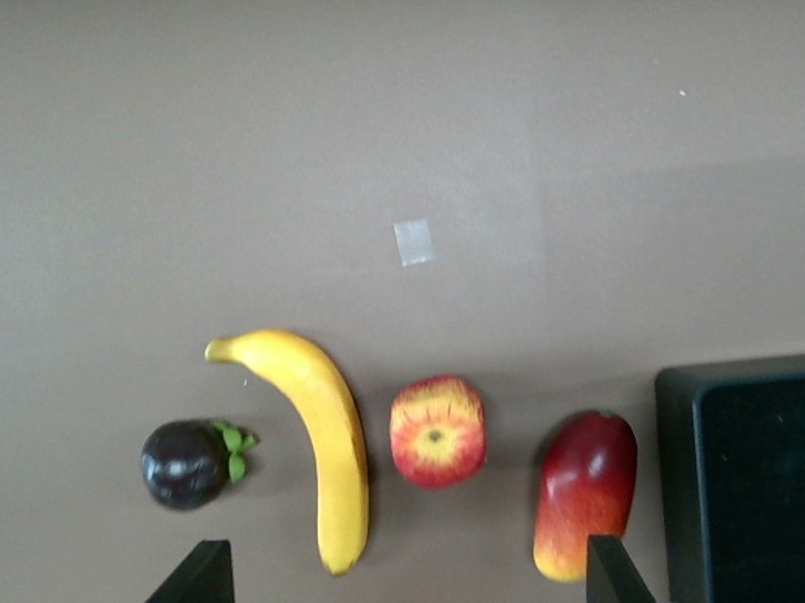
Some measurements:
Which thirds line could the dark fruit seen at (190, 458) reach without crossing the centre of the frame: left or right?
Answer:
left
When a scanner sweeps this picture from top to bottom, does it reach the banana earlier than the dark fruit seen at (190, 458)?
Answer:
yes
